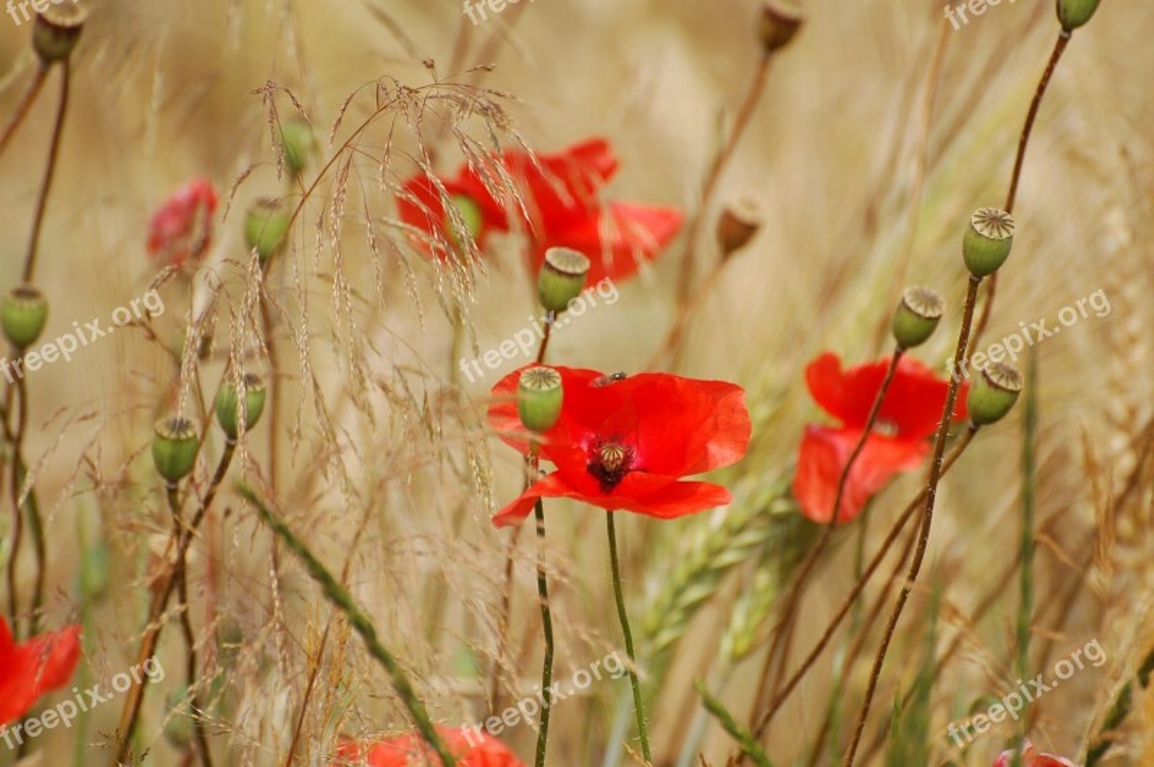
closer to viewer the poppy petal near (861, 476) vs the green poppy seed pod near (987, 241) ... green poppy seed pod
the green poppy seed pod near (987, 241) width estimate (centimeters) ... 1.0
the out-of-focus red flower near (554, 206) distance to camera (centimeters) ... 59.8
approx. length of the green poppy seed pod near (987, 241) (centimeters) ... 1.6
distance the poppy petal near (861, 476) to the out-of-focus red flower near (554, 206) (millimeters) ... 126
